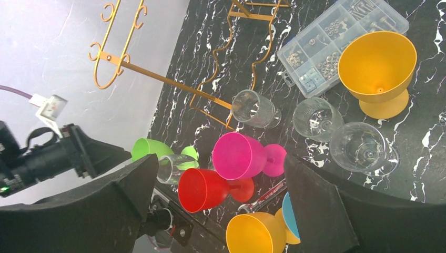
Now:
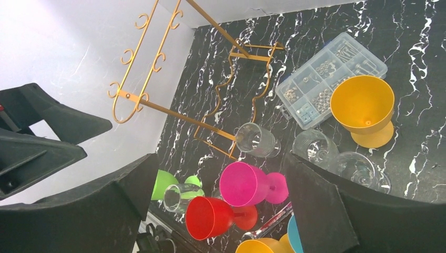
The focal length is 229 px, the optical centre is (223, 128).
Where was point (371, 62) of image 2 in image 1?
[390, 19]
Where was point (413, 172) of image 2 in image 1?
[426, 145]
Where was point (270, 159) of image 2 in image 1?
[269, 130]
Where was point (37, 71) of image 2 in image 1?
[16, 32]
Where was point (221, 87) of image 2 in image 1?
[219, 52]
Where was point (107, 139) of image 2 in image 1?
[101, 108]
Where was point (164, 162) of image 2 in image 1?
[161, 131]
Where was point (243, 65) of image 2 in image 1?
[244, 26]
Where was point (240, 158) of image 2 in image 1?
[238, 129]
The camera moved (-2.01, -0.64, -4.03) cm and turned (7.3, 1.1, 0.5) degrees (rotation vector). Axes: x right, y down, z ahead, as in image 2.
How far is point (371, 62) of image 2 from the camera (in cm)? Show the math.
Match in image 1: (390, 19)
Lens distortion: small
Without the rotation = (390, 19) rotated by (-7.3, -1.1, -0.5) degrees = (375, 53)
Shift in y = 53 - 62 = -9 px, too small to triangulate
Depth ≈ 45.4 cm
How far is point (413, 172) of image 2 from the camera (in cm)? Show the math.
Match in image 1: (426, 145)
Lens distortion: small
Without the rotation = (426, 145) rotated by (-7.3, -1.1, -0.5) degrees = (422, 172)
Shift in x = 422 - 413 = 9 px, too small to triangulate
Depth ≈ 40.5 cm
